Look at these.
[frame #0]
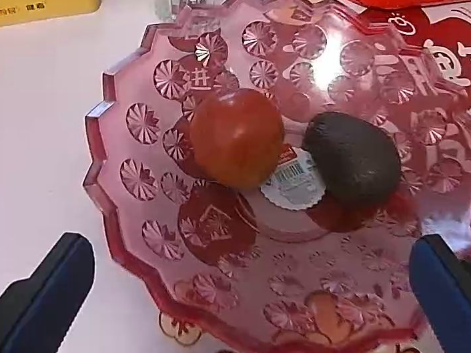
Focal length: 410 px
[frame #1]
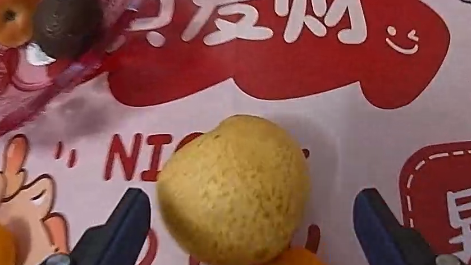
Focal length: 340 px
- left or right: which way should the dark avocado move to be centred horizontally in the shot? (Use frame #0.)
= left
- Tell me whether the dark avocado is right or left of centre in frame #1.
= left
